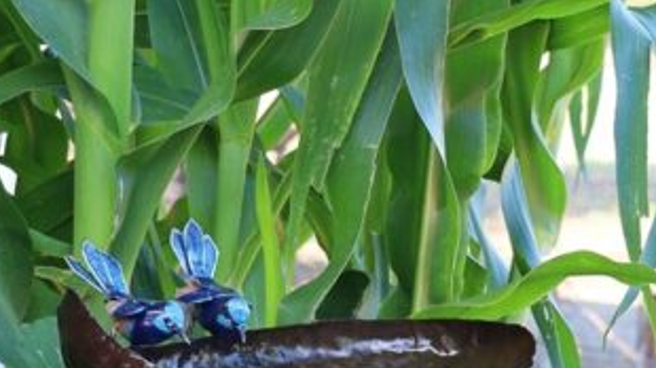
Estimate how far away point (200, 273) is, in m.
2.102
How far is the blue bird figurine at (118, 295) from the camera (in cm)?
206.4
